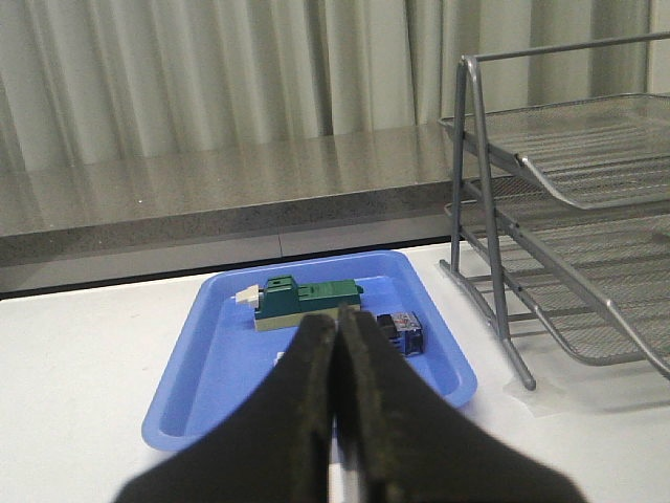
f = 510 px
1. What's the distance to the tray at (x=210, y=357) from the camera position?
About 530 millimetres from the camera.
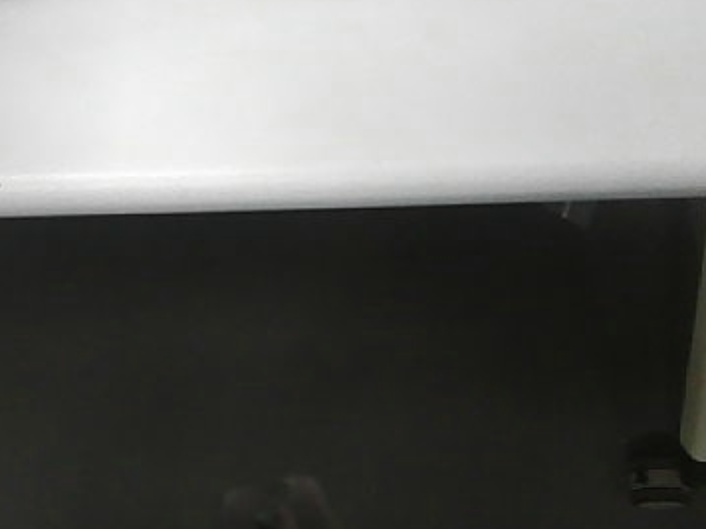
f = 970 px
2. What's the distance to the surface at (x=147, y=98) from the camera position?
About 387 millimetres from the camera.
